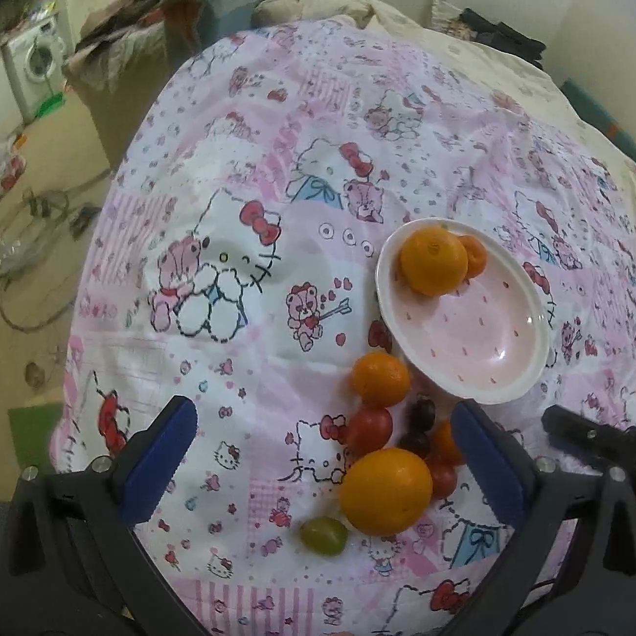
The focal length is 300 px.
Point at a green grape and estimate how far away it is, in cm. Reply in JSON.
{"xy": [324, 536], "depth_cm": 15.4}
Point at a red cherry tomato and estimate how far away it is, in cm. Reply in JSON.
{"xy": [370, 427], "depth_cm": 19.6}
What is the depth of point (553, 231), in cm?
35.3
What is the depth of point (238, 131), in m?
0.294
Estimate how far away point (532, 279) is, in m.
0.297
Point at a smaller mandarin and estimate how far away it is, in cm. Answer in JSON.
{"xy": [476, 255], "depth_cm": 27.4}
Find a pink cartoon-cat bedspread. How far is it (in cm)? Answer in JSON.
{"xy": [243, 162], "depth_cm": 27.4}
